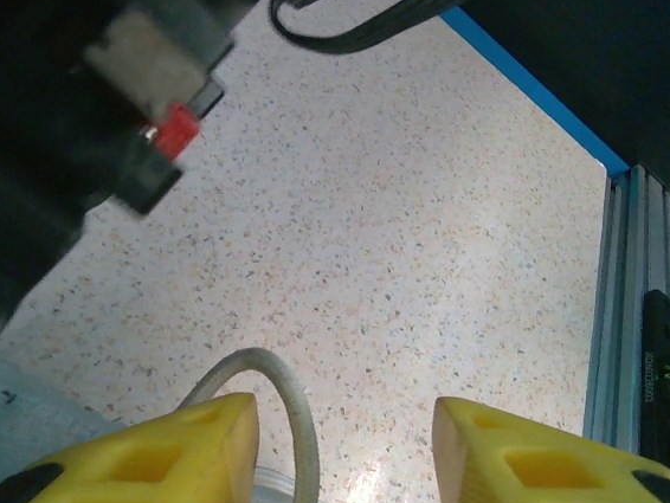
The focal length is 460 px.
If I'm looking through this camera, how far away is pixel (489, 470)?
6 centimeters

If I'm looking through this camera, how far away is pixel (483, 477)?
6 centimeters

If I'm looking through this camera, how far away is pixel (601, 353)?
34 centimeters

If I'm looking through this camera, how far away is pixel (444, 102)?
40 centimeters

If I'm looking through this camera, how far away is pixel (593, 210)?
44 centimeters

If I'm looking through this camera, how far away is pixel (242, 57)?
30 centimeters

